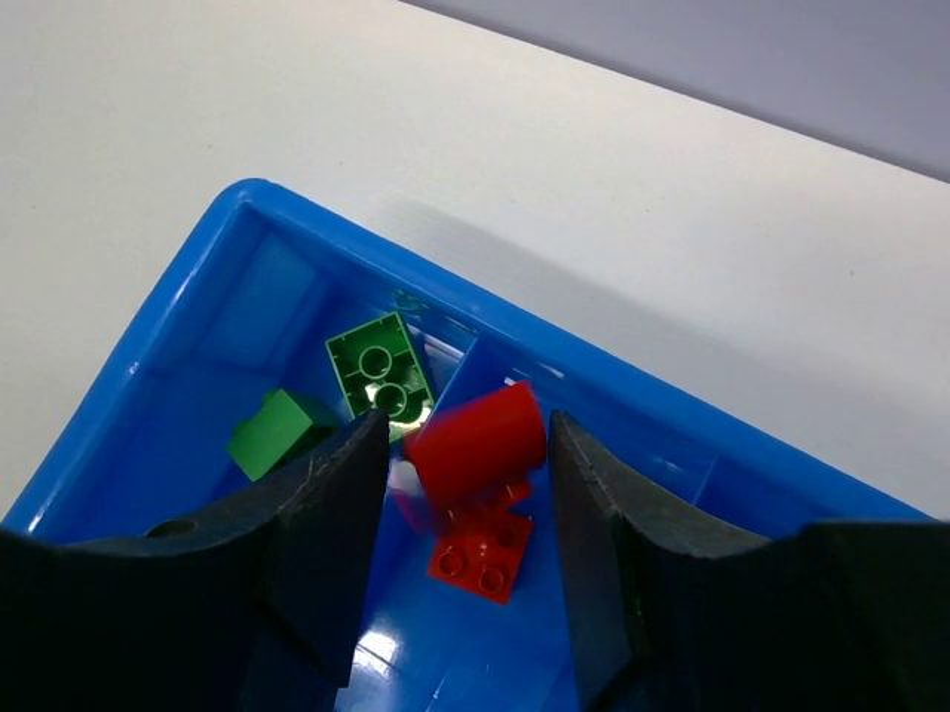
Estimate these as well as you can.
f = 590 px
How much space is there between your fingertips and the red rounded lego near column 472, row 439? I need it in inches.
0.3 inches
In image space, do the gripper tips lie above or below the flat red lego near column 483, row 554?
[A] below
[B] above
[B]
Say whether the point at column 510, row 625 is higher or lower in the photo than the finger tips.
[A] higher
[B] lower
[B]
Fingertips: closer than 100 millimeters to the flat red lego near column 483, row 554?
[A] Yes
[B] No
[A]
